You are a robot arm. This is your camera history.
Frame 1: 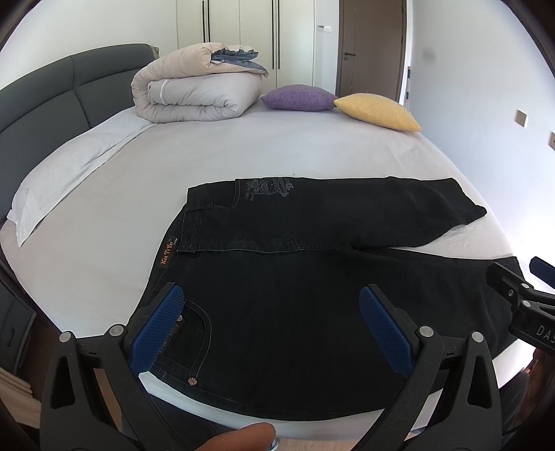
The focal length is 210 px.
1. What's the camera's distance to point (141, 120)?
1.139 metres
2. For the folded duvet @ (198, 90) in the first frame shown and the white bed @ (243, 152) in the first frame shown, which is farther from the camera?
the folded duvet
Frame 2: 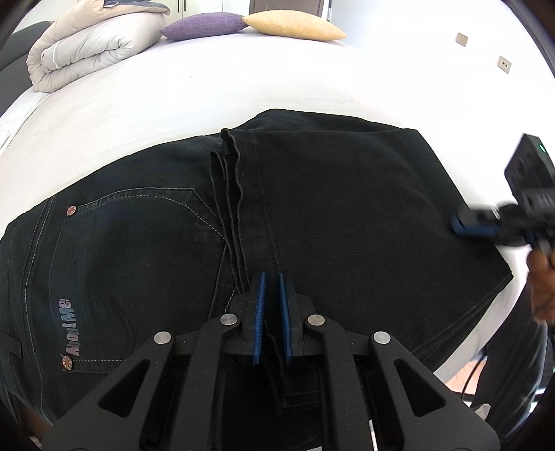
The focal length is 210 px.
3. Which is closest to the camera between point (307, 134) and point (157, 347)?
point (157, 347)
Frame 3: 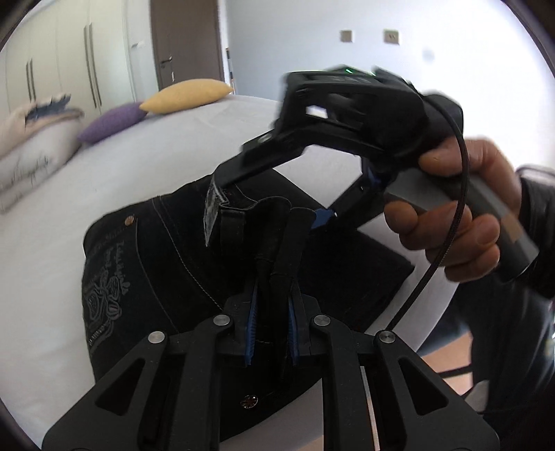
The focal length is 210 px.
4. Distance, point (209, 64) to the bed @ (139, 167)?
3.193 metres
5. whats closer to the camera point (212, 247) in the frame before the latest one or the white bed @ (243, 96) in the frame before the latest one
point (212, 247) in the frame before the latest one
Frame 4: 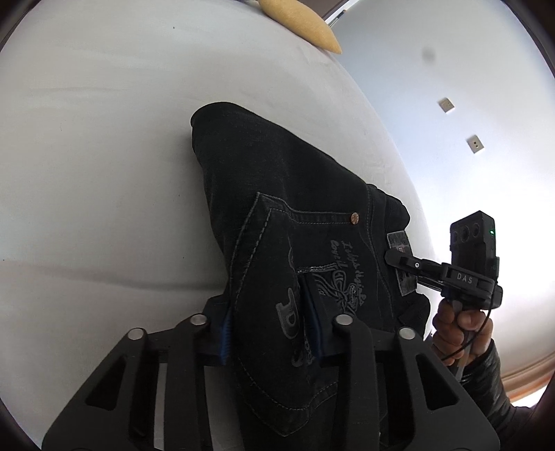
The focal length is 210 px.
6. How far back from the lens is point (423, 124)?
1.154 metres
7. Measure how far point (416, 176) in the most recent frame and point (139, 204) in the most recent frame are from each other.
1.676 metres
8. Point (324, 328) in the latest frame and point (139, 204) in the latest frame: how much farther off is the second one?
0.037 metres
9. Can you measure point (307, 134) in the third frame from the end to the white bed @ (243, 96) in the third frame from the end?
0.152 metres
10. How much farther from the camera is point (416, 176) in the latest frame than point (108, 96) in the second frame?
0.991 metres
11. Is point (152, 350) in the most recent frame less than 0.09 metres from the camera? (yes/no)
yes
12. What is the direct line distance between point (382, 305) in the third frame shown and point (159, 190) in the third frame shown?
0.416 metres
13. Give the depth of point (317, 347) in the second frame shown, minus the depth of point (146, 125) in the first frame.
-1.057 metres
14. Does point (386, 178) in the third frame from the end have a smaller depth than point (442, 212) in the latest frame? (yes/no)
yes
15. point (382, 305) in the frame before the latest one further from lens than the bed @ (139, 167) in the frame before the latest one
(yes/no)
no
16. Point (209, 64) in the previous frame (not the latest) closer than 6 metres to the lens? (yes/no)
yes
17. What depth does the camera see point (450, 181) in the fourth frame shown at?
1.156 metres
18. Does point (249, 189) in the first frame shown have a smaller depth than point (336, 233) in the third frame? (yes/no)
no
